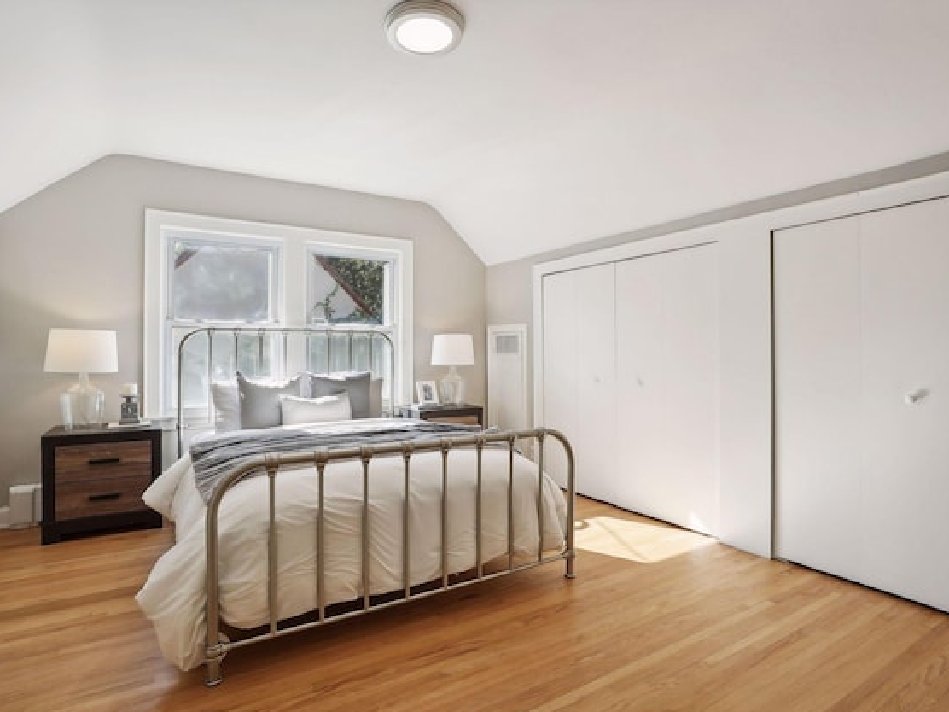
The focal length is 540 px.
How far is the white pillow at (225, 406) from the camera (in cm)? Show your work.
Edges: (223, 381), (229, 431)
Actual size ≈ 33.3 cm
Size in pixels = √((229 − 223)² + (431 − 381)²) = 50 px
Depth = focal length × actual size / size in pixels = 540 × 33.3 / 50 = 359.6 cm
